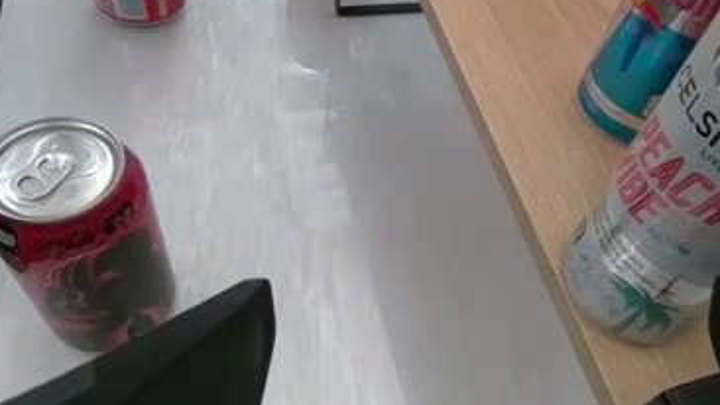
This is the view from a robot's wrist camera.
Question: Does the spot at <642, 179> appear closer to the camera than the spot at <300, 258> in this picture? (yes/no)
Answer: yes

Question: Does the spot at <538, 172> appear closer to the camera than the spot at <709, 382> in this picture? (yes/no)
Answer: no

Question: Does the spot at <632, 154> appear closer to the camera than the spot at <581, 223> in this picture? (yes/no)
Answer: yes

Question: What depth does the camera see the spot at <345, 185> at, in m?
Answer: 0.439 meters

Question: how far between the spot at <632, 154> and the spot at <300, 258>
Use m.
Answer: 0.251 meters

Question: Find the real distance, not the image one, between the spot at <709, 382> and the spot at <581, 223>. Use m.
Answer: 0.073 meters

